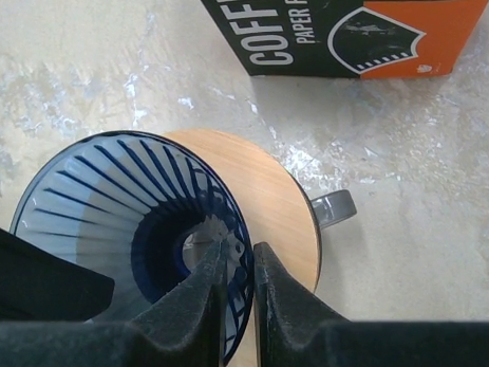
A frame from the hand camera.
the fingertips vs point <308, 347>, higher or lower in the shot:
higher
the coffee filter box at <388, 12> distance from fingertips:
13 centimetres
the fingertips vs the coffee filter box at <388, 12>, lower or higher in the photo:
lower
